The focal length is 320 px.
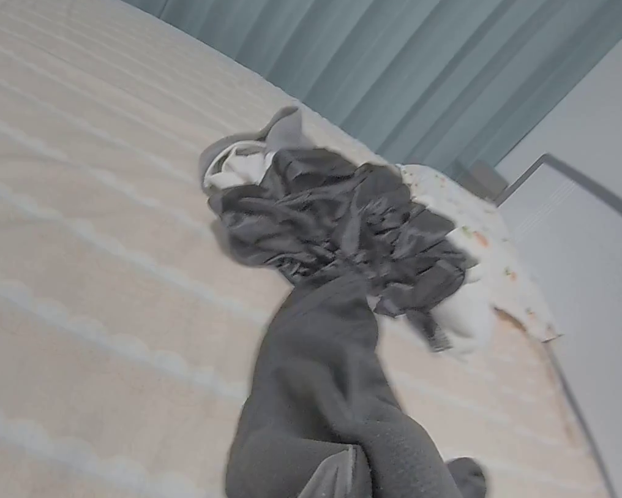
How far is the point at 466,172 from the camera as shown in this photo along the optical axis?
144.6 cm

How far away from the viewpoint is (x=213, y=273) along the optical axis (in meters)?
0.288

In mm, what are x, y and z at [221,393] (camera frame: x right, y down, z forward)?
(-65, 99, 206)

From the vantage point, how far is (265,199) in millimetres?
312

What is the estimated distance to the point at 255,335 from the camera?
0.261 m

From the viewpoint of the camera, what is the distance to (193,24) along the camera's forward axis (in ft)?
4.242

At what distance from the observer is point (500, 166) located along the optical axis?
4.608ft

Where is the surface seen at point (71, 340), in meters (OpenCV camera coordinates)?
(-0.155, 0.052, 0.174)

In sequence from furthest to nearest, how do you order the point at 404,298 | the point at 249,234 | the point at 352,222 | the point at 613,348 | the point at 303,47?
the point at 303,47, the point at 613,348, the point at 404,298, the point at 352,222, the point at 249,234

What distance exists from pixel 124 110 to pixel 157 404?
0.401 meters

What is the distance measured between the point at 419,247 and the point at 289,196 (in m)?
0.181

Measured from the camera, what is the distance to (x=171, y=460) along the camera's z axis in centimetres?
15.5

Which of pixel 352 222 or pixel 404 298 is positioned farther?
pixel 404 298

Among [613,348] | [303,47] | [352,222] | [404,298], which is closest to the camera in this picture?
[352,222]

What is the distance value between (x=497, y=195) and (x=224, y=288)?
1.311m

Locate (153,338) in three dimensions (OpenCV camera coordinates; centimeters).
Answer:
(-11.2, 6.0, 20.9)

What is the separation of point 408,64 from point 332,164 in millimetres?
1243

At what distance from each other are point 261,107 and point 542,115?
4.551 ft

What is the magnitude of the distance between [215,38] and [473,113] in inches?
48.74

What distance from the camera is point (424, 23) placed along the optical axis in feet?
3.852

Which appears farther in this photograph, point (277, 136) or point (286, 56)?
point (286, 56)

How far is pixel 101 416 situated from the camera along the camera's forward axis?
15.3 centimetres

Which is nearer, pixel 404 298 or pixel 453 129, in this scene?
pixel 404 298
